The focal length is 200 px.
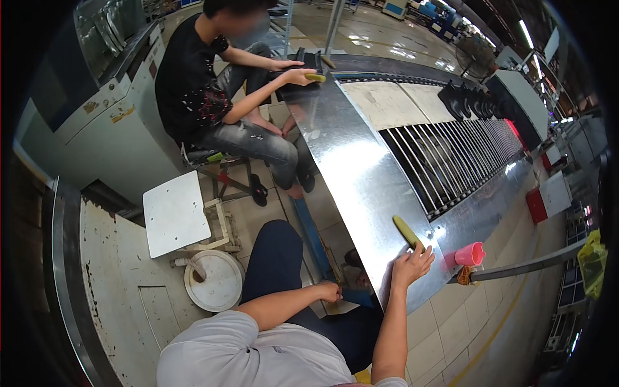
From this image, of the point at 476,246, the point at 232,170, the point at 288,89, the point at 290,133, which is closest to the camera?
the point at 476,246

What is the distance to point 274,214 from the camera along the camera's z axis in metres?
1.317

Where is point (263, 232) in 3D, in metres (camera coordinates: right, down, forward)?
(-0.160, 0.109, 0.626)

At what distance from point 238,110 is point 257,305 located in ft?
1.967

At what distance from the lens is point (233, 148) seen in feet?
2.341

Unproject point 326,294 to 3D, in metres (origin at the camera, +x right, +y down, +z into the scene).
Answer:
(0.043, 0.288, 0.549)

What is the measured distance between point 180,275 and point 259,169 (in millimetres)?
904

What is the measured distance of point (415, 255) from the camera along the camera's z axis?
491mm

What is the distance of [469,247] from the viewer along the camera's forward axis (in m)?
0.502

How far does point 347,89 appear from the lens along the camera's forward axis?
35.02 inches

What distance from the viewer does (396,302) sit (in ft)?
1.434

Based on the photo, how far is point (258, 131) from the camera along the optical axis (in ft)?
2.325

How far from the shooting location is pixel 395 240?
0.569 m

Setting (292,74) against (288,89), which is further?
(288,89)

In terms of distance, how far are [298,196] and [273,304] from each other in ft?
2.346

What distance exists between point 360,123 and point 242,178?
912 millimetres

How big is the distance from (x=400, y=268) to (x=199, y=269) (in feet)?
2.688

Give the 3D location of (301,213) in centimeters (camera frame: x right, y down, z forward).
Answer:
(-6.0, 7.8, 110.0)

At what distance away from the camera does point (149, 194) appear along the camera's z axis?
643 mm

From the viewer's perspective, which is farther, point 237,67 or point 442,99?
point 442,99

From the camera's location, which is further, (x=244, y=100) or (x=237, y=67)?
(x=237, y=67)

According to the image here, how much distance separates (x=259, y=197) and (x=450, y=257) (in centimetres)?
115.4

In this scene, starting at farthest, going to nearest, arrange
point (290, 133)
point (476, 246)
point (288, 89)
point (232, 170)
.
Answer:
point (232, 170), point (290, 133), point (288, 89), point (476, 246)
